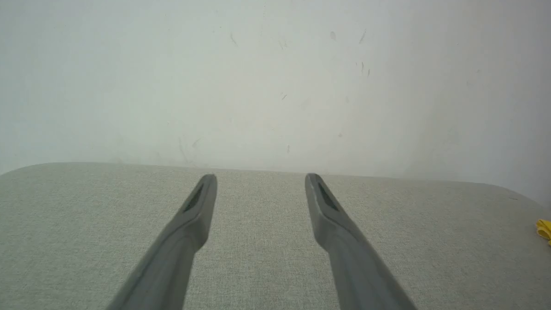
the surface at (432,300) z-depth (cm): 22.6
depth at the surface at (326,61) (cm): 49.3
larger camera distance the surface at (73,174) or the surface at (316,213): surface at (73,174)
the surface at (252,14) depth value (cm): 44.1
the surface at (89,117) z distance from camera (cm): 50.5
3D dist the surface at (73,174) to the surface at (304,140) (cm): 47.1
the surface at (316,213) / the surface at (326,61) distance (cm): 47.6
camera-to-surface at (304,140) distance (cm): 57.3
